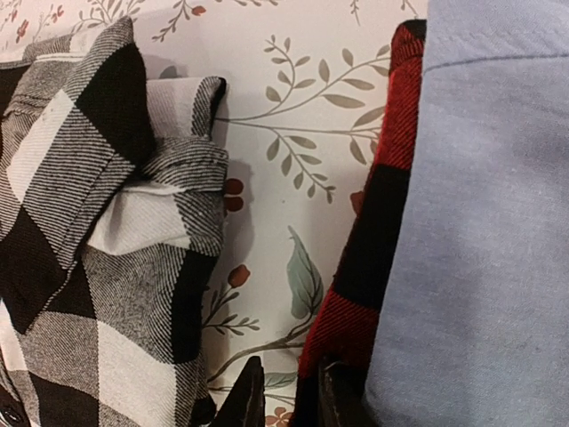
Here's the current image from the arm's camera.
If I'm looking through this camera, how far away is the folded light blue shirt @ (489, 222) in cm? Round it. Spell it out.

Five centimetres

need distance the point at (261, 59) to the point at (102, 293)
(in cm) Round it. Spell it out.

Ten centimetres

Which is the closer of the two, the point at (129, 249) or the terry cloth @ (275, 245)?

Not found

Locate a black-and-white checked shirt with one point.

(98, 222)

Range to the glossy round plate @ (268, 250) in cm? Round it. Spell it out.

No glossy round plate visible

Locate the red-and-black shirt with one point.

(373, 231)

